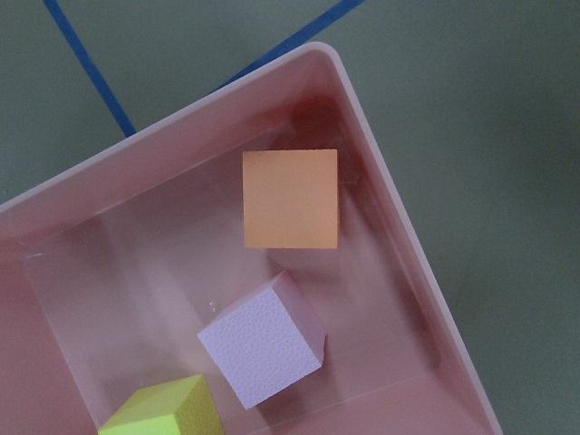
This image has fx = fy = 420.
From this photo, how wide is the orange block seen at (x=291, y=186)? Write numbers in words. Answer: Six centimetres.
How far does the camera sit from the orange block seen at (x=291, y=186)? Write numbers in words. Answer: Twenty-seven centimetres.
